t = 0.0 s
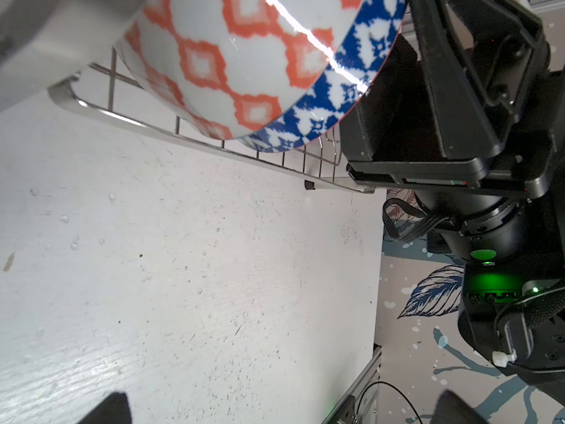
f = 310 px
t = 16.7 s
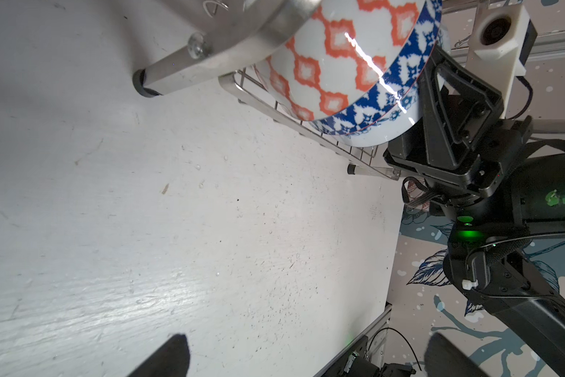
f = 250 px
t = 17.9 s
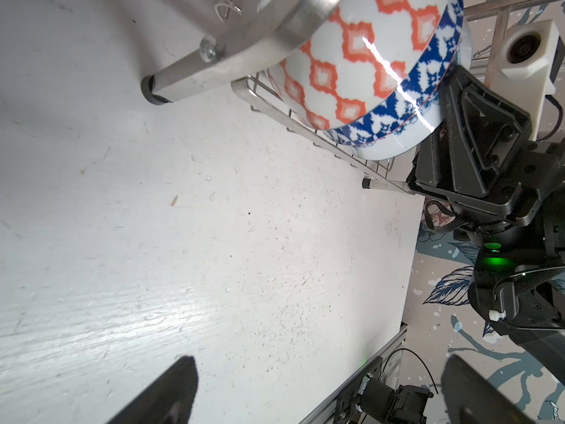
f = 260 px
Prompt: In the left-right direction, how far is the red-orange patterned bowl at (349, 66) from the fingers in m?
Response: 0.016 metres to the right

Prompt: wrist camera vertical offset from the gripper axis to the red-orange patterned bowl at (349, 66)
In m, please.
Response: 0.095 metres up

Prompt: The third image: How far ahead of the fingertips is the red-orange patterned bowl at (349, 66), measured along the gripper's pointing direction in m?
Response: About 0.073 metres

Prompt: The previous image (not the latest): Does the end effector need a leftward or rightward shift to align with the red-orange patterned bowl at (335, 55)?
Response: Right

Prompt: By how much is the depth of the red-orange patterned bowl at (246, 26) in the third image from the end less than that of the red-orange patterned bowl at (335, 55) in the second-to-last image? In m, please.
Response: 0.031 metres

